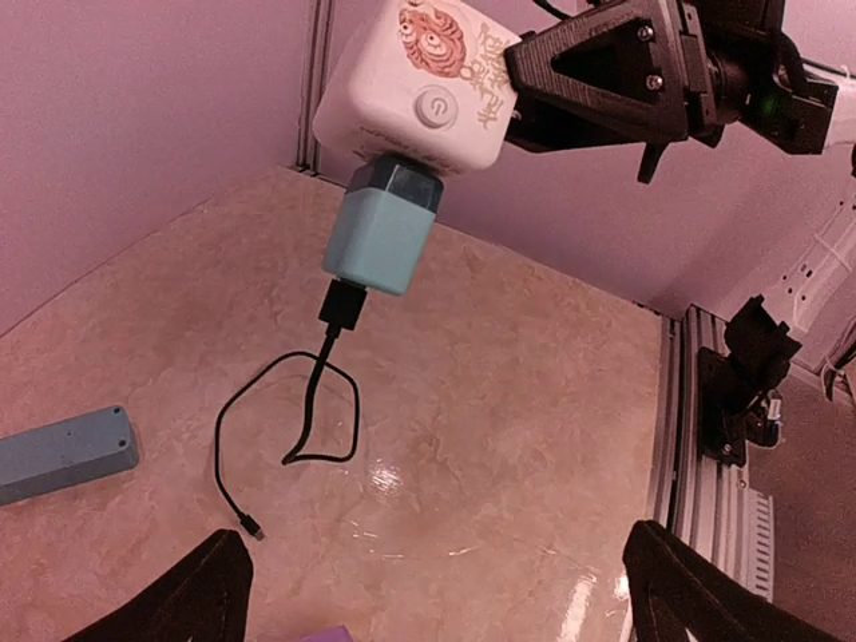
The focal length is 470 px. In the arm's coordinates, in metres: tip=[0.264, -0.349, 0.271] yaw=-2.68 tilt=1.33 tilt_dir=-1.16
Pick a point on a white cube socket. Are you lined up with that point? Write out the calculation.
White cube socket: at (420, 90)
Spot straight below the gripper: below the picture
Error right in the picture ≈ -0.014 m
Error up in the picture ≈ 0.112 m
Picture right, in the arm's axes = (cos(yaw), sin(yaw)) = (cos(-2.68), sin(-2.68)) = (-0.895, -0.445)
Picture up, in the arm's axes = (-sin(yaw), cos(yaw)) = (0.445, -0.895)
Move = error right × picture right + error up × picture up = -0.014 × (-0.895, -0.445) + 0.112 × (0.445, -0.895) = (0.062, -0.094) m
New position = tip + move = (0.264, -0.349) + (0.062, -0.094) = (0.326, -0.443) m
Distance to move = √(0.062² + (-0.094)²) = 0.113 m
Lined up (within 0.02 m)? 0.113 ≥ 0.02, so no
